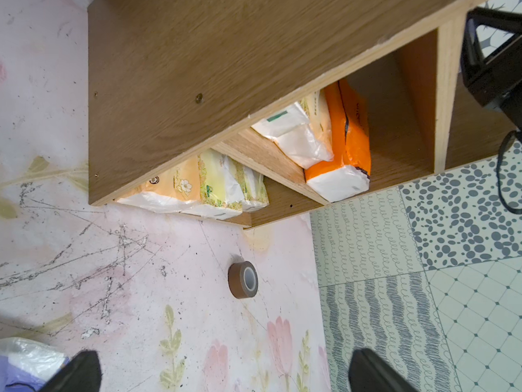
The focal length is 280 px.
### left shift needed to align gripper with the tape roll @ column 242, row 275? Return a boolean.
False

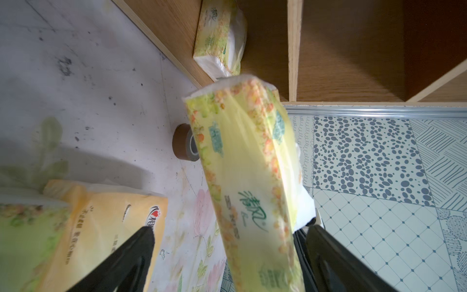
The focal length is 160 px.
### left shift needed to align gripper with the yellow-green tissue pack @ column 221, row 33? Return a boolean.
True

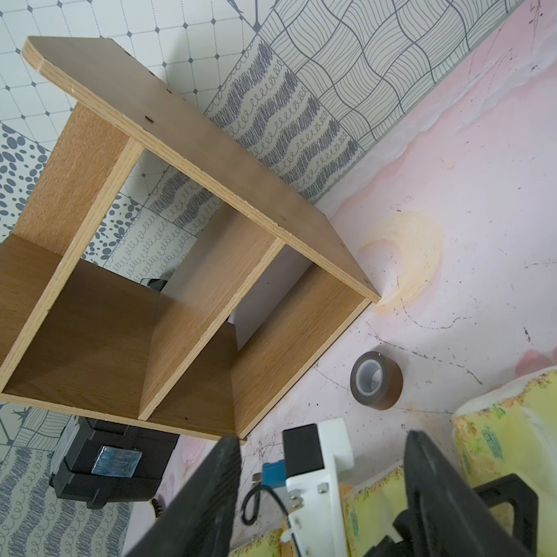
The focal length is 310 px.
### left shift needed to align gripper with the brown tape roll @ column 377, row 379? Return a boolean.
False

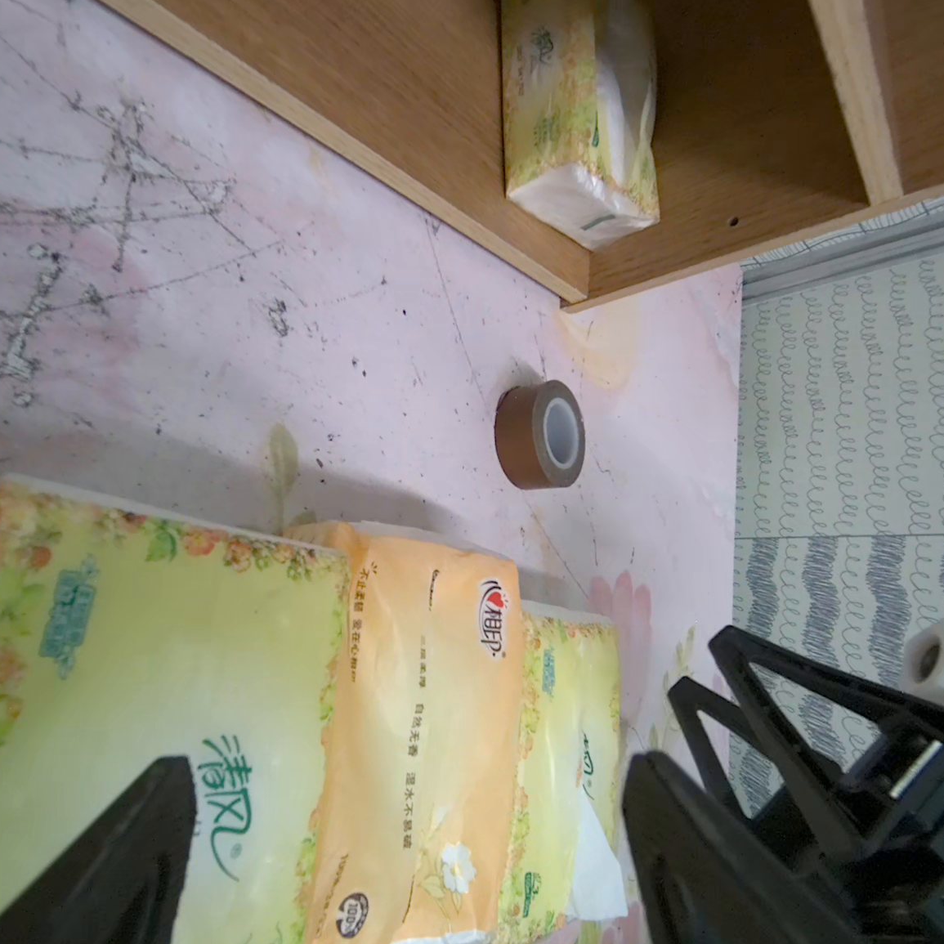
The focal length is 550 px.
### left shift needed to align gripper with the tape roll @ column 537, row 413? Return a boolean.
False

